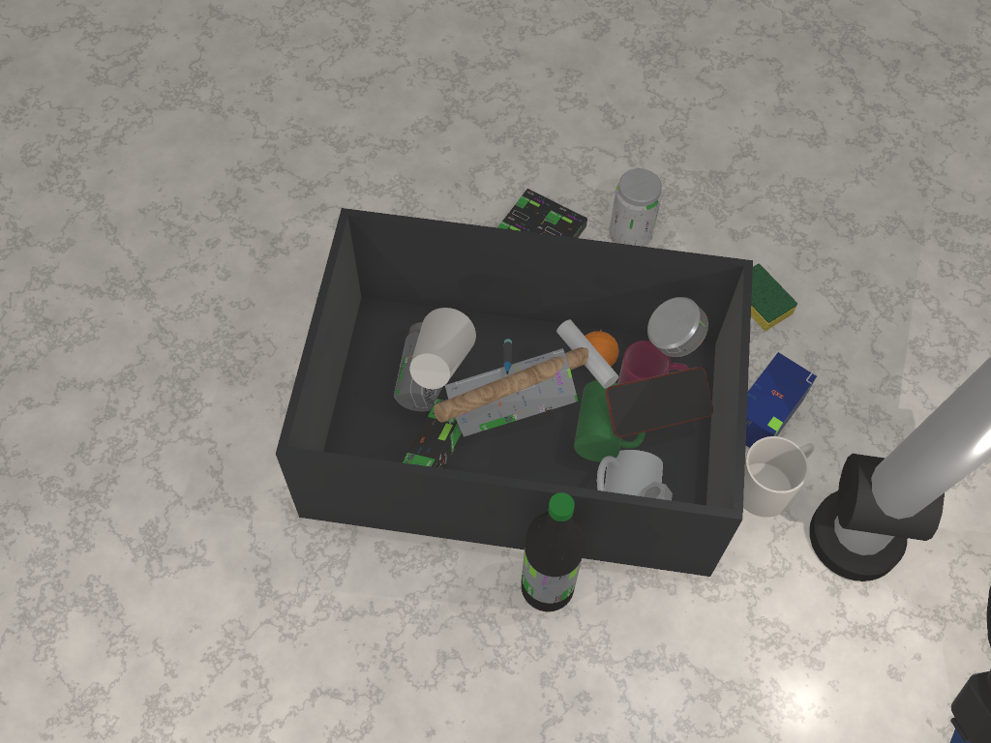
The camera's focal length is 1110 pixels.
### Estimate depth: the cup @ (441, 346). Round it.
The cup @ (441, 346) sits 1.5m from the camera.

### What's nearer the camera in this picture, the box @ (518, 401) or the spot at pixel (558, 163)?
Checking the box @ (518, 401) against the spot at pixel (558, 163), the one with less depth is the box @ (518, 401).

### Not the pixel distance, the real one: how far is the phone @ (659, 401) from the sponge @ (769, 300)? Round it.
The distance separating the phone @ (659, 401) and the sponge @ (769, 300) is roughly 0.3m.

